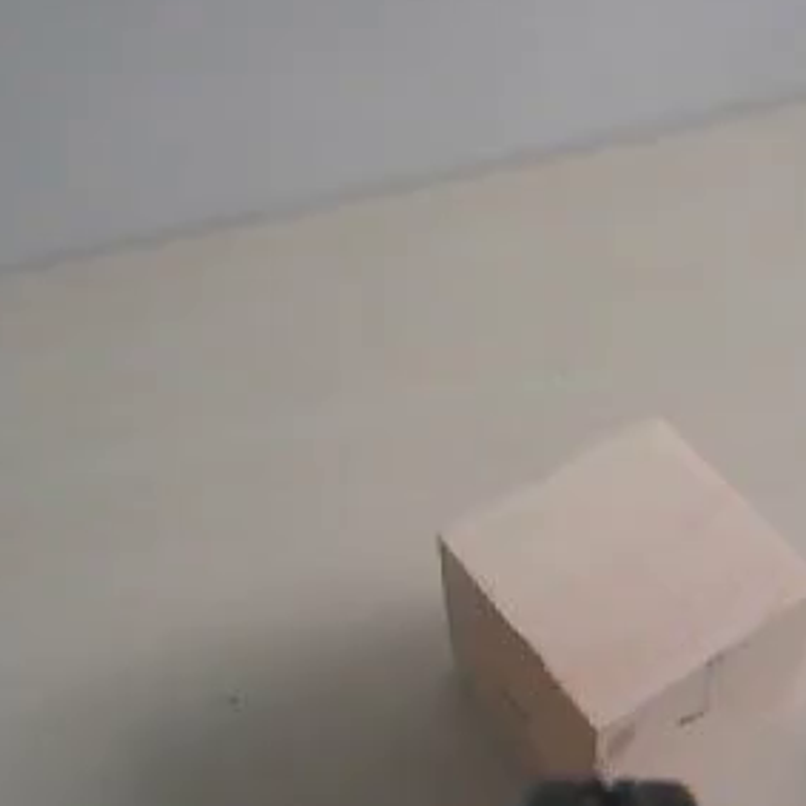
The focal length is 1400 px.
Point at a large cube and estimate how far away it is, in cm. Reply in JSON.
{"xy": [627, 610], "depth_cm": 38.8}
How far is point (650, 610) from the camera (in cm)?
38.9
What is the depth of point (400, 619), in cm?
47.6
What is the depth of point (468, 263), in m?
0.58
